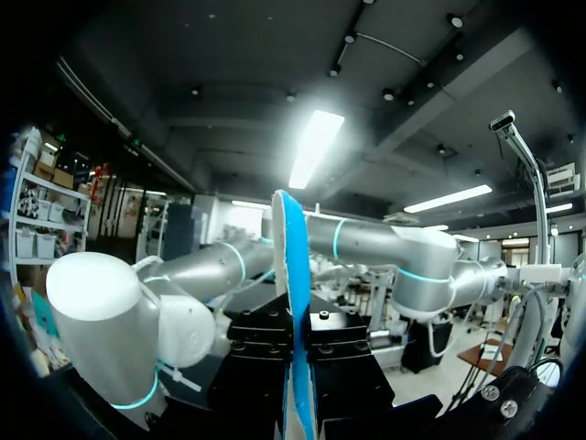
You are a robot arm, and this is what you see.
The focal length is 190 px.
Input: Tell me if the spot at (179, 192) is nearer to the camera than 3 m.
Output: no
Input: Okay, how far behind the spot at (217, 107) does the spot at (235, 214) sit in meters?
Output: 2.89 m
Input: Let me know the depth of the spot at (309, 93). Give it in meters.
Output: 2.13 m
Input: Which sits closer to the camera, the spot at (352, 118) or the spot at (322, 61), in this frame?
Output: the spot at (322, 61)
